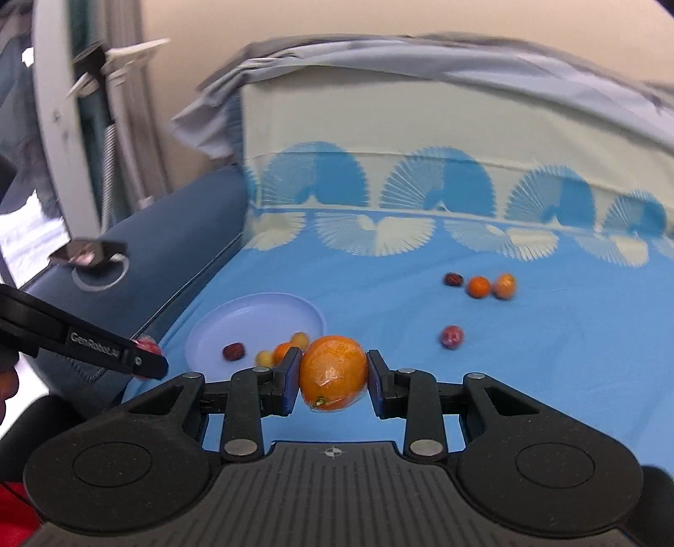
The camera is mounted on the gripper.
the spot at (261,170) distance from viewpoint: 73 cm.
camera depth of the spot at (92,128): 71 cm.
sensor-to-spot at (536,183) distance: 61 cm.
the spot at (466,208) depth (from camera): 68 cm.
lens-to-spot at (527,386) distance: 32 cm.
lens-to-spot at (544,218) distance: 64 cm.
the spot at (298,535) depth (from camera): 4 cm.
